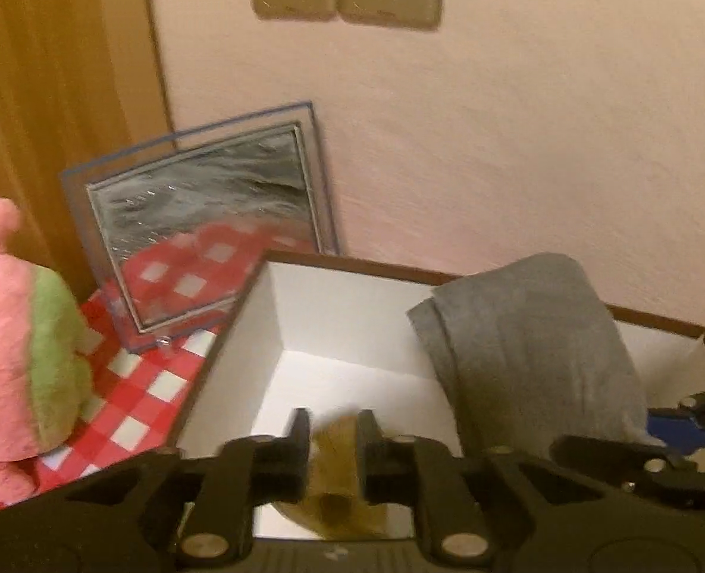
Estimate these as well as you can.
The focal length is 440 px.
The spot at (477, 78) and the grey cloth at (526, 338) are 224 mm apart.
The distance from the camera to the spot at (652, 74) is 232 mm.
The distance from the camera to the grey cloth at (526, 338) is 173 mm.
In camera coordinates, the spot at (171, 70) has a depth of 423 mm.
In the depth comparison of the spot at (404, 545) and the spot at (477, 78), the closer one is the spot at (404, 545).
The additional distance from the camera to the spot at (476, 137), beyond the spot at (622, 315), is 71 mm.
